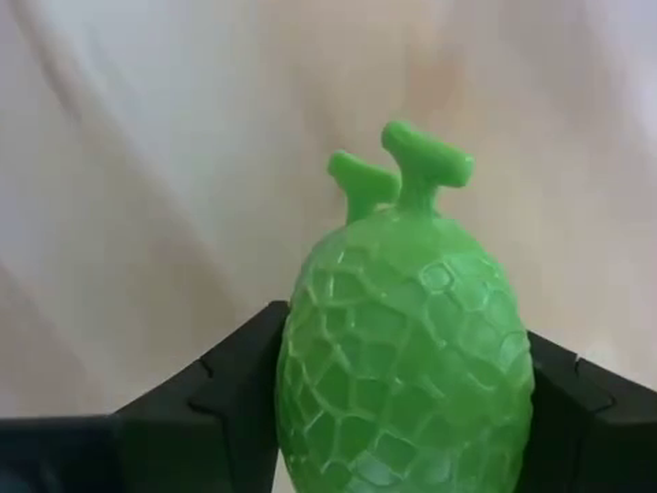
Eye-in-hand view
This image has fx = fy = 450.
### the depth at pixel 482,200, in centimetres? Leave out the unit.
13.1

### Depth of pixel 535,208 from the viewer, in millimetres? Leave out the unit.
134

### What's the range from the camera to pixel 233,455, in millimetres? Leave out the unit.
63

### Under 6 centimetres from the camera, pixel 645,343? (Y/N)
N

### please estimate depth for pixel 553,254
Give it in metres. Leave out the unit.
0.136

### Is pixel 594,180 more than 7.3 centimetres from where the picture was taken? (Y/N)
Y

